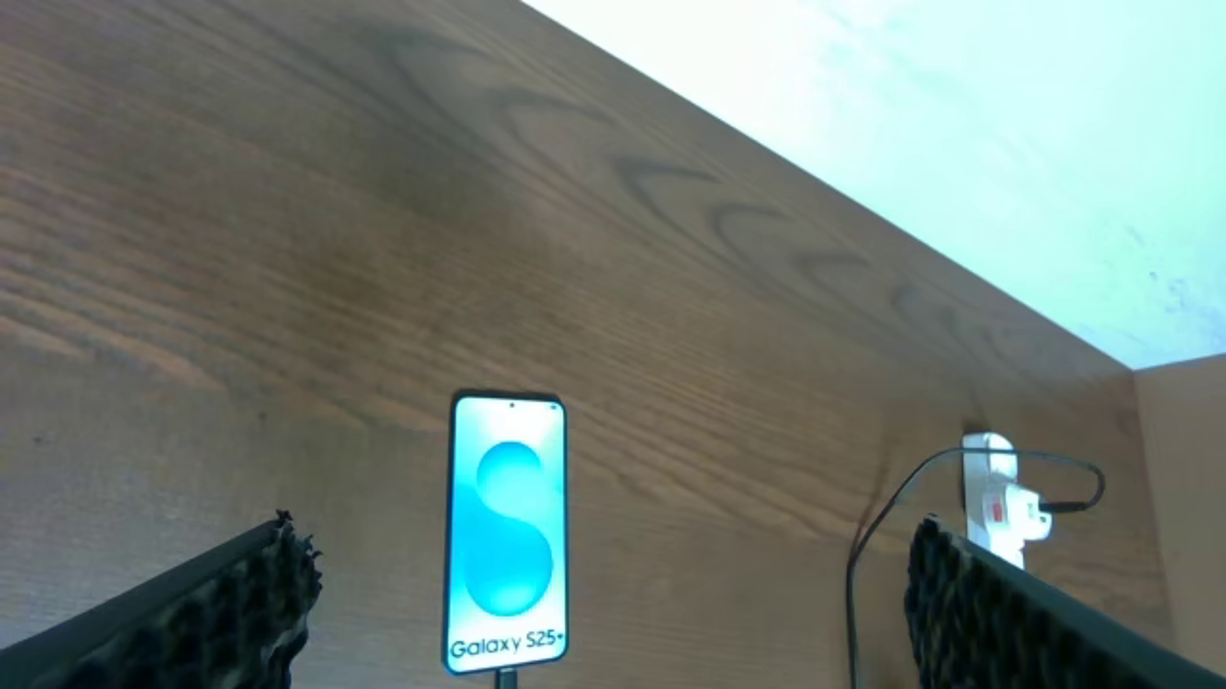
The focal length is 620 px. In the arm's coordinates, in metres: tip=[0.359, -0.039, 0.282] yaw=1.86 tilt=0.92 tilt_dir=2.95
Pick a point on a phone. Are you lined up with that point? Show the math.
Phone: at (504, 580)
Where the gripper would land, going straight down: (330, 554)
Offset right in the picture ≈ 0.096 m
Offset up in the picture ≈ -0.014 m
Picture right, in the arm's axes = (cos(yaw), sin(yaw)) = (cos(1.86), sin(1.86)) = (-0.285, 0.958)
Picture up, in the arm's axes = (-sin(yaw), cos(yaw)) = (-0.958, -0.285)
Move = offset right * picture right + offset up * picture up = 0.096 * (-0.285, 0.958) + (-0.014) * (-0.958, -0.285) = (-0.014, 0.096) m
New position = tip + move = (0.359, -0.039) + (-0.014, 0.096) = (0.345, 0.057) m
Distance to move = sqrt((-0.014)^2 + 0.096^2) = 0.097 m
Lined up (within 0.02 m)? 0.097 >= 0.02, so no
